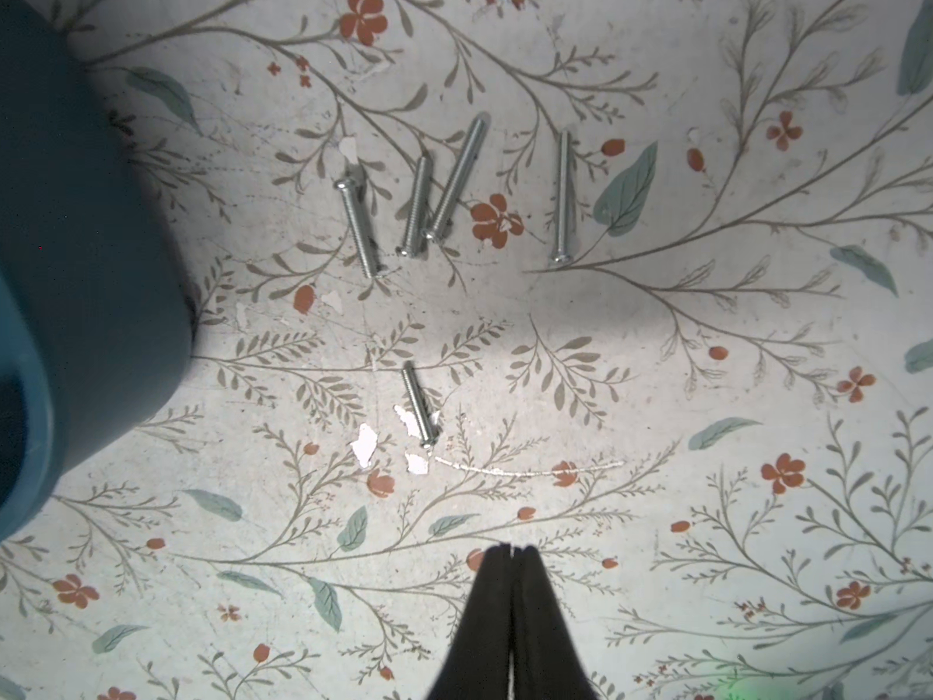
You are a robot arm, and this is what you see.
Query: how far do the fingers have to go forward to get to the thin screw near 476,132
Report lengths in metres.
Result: 0.096 m
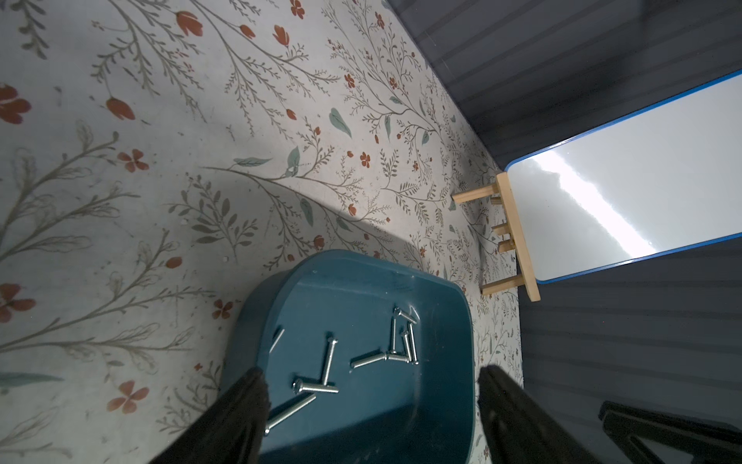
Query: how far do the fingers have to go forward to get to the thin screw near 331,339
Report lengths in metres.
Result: 0.090 m
